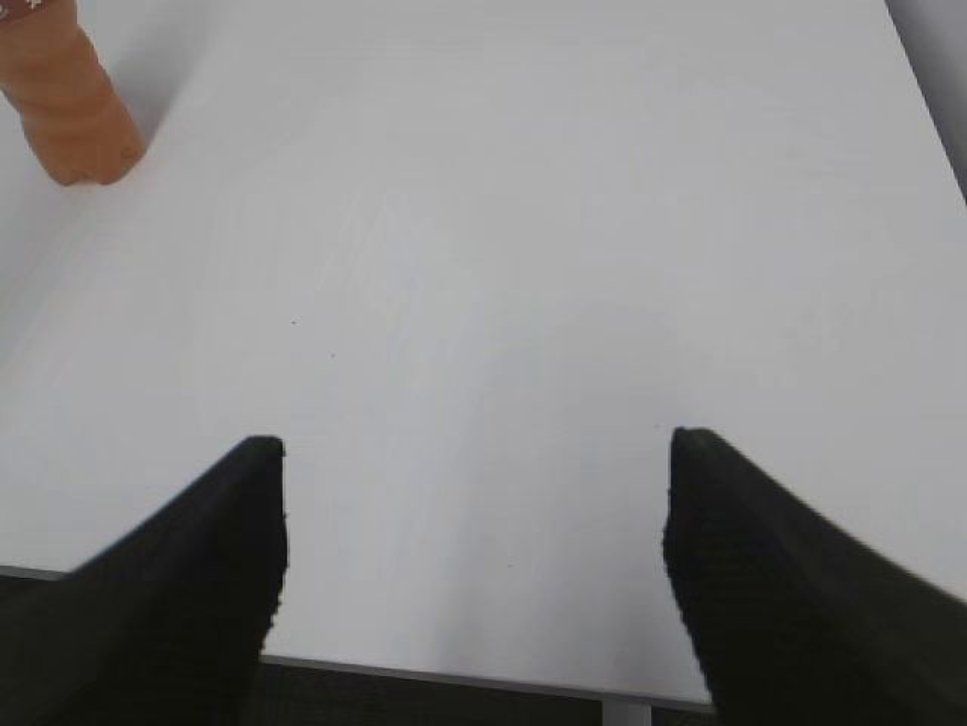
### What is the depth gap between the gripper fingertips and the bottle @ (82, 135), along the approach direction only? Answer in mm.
roughly 338 mm

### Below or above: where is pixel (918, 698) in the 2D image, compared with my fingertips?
below

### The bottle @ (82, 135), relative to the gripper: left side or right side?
left

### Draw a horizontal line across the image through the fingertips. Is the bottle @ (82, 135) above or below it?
above

